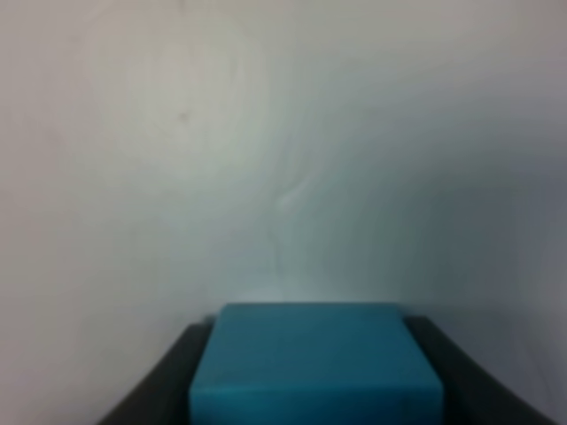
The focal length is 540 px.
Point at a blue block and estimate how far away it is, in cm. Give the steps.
Location: (282, 363)
Edge pixels: (199, 364), (428, 364)
Apparent size = 428 - 199 = 229 px
Real size ≈ 4.4 cm
Distance = focal length * real size / apparent size = 540 * 4.4 / 229 = 10.4 cm
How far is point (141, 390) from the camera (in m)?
0.10
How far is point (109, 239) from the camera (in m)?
0.12
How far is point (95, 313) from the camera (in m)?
0.13
